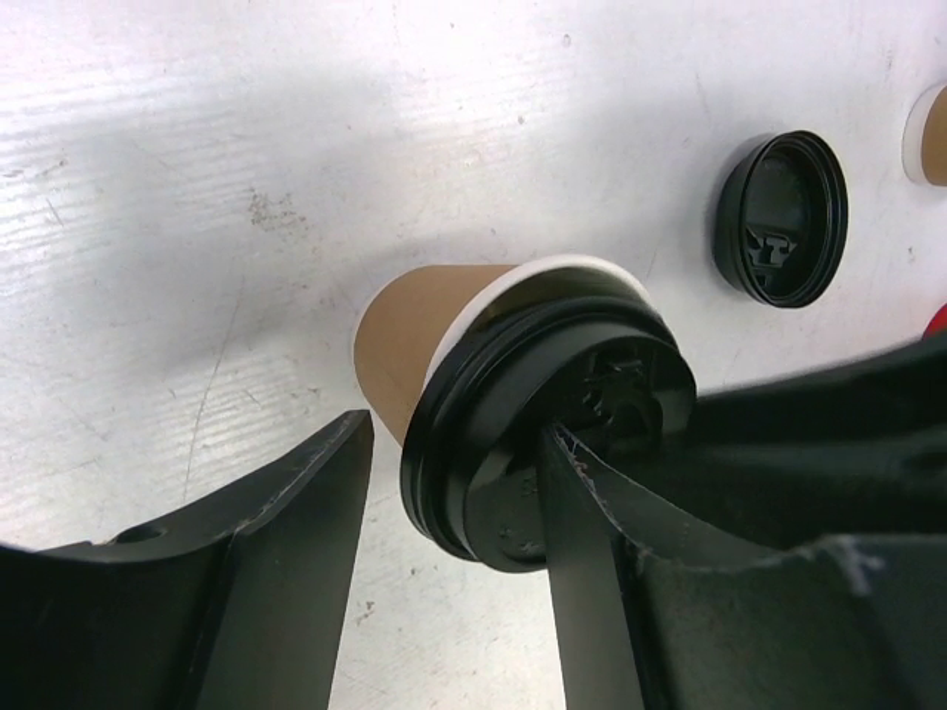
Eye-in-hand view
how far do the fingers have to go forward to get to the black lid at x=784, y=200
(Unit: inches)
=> 7.6 inches
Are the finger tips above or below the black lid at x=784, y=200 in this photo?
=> below
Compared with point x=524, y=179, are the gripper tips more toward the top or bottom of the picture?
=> bottom
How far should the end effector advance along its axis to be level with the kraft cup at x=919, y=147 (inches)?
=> 10.6 inches
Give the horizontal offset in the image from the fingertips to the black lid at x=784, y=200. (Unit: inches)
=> 6.9 inches right
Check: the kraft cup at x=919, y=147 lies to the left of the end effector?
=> no
